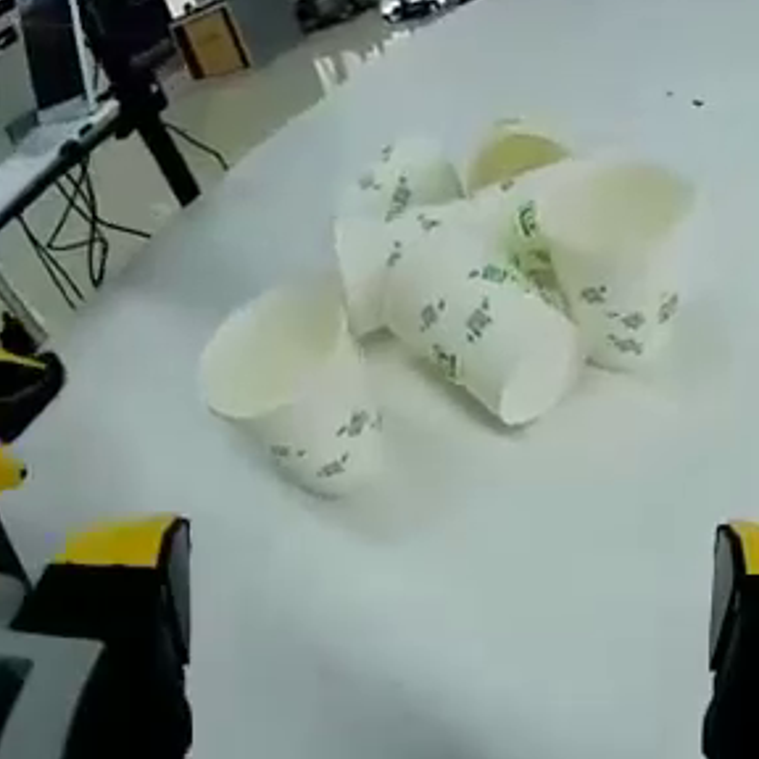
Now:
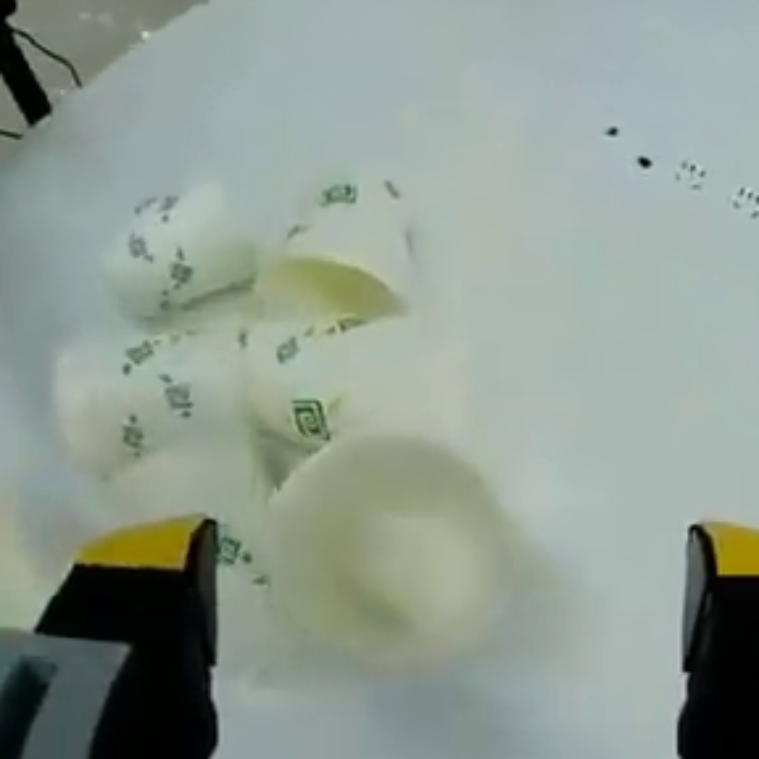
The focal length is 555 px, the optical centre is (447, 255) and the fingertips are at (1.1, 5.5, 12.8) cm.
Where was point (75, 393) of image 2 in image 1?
[354, 247]
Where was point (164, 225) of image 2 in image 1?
[386, 163]
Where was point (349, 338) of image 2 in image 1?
[546, 171]
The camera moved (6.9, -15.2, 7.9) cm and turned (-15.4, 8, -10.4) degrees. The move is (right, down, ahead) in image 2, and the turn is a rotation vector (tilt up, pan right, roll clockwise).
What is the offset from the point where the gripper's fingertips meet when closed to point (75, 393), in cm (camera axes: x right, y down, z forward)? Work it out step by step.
Same point in image 1: (354, 247)
Lens distortion: too large to triangulate
Depth ~ 18.4 cm
Right of the camera ~ -15.1 cm
Down from the camera ~ 5.6 cm
Offset = (right, down, depth) - fingertips = (-15.1, 5.6, 18.4) - (1.1, 5.5, 12.8) = (-16.2, 0.1, 5.6) cm
Is that point where the fingertips would close? no
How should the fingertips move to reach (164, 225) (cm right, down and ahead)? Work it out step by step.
Same point in image 1: (386, 163)
Lens distortion: large, but it has little effect on this depth
Corrected for the turn = (386, 163) rotated by (15.4, -8, 10.4) degrees = (331, -24)
Shift in y = -24 - 225 = -249 px
Pixels from centre = -24 - 255 = -279 px
Depth = (focal length * move down - pixels from centre * move ahead) / shift = (555 * (-15.2) - (-279) * 7.9) / (-249) = (-8436 - (-2204.1)) / (-249) = -6231.9 / (-249) = 25.0 cm
Right of the camera ~ -14.0 cm
Down from the camera ~ -1.5 cm
Offset = (right, down, depth) - fingertips = (-14.0, -1.5, 25.0) - (1.1, 5.5, 12.8) = (-15.1, -7.0, 12.2) cm
Is that point where the fingertips would close? no
